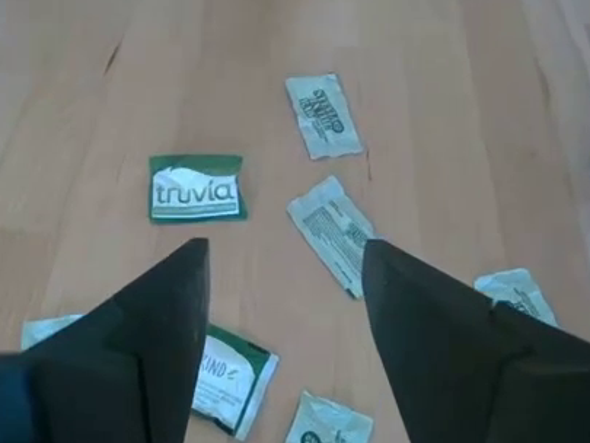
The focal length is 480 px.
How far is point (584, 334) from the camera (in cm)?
23.7
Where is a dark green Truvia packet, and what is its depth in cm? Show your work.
Position in the image: (197, 191)
Endpoints: (149, 188), (239, 188)
Apparent size = 239 - 149 = 90 px
True size ≈ 4.9 cm
Depth = focal length × true size / apparent size = 480 × 4.9 / 90 = 26.1 cm
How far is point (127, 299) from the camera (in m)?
0.07
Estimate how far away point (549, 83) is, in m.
0.32
